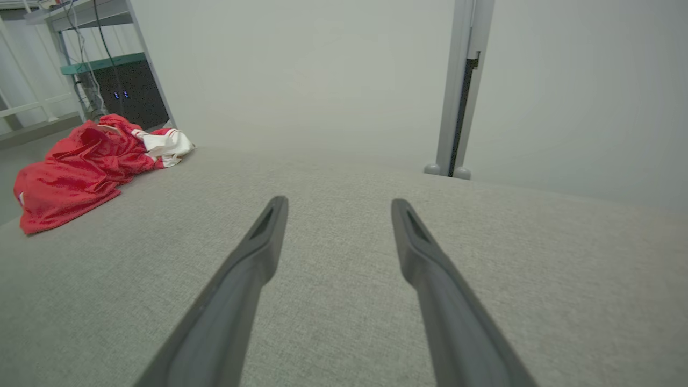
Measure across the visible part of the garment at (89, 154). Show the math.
Real size ≈ 11.8 cm
Opposite edges: (75, 128), (113, 197)
Apparent size = sqrt((113 - 75)^2 + (197 - 128)^2) = 79 px
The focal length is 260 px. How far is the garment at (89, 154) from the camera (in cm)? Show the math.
Distance = focal length * real size / apparent size = 260 * 11.8 / 79 = 38.8 cm
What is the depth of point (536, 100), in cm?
51.4
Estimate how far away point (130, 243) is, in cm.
29.2
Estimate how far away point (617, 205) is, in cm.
31.6
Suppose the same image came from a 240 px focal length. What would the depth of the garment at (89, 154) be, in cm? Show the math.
Distance = focal length * real size / apparent size = 240 * 11.8 / 79 = 35.8 cm
